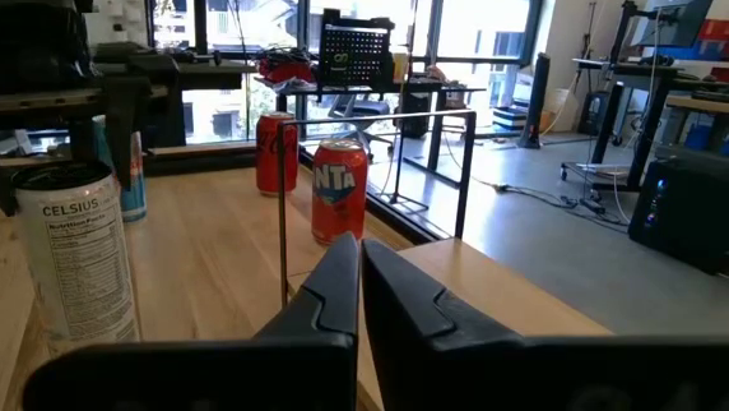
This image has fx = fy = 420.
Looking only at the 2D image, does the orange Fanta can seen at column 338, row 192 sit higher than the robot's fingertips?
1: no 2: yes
2
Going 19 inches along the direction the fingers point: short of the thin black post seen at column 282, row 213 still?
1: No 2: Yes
1
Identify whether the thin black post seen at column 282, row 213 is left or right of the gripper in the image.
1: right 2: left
2
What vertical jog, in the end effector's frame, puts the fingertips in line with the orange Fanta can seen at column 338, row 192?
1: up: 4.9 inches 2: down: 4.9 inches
2
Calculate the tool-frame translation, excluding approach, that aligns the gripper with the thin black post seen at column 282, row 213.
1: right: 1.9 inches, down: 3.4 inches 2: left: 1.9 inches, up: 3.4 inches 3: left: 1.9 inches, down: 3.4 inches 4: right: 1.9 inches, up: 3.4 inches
3
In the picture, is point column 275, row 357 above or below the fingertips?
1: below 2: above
1
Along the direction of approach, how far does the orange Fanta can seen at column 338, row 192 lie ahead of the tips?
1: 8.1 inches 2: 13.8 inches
2
